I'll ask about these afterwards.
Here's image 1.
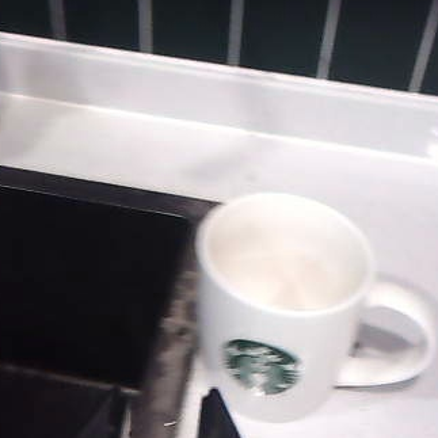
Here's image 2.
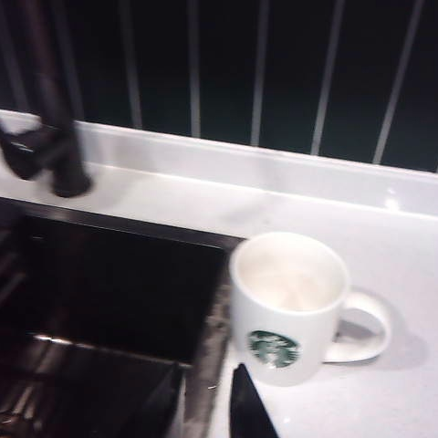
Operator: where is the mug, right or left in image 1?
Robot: right
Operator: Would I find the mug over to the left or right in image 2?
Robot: right
